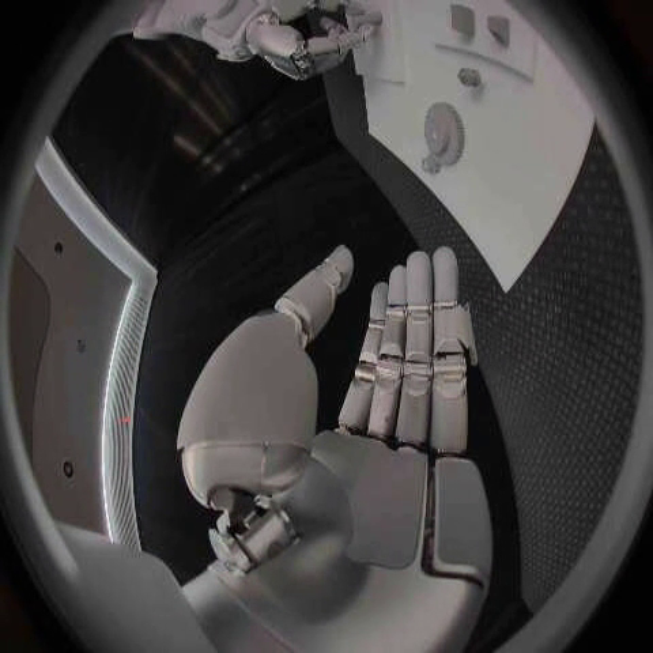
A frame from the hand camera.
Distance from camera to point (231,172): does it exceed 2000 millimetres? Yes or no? no
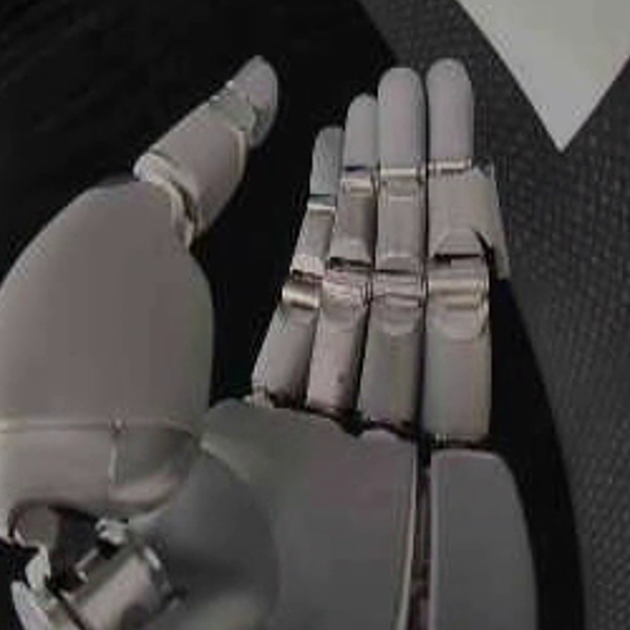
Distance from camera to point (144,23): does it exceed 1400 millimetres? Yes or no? no
